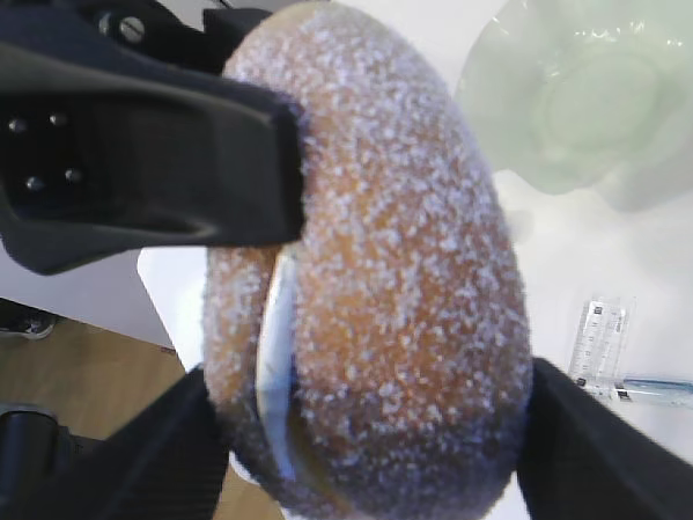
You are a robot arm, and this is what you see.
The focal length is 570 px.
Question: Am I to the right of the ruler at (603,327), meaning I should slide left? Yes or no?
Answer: no

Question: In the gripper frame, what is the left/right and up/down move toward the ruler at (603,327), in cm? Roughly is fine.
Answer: right: 17 / down: 14

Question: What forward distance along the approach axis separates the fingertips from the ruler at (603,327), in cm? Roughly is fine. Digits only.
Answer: 24

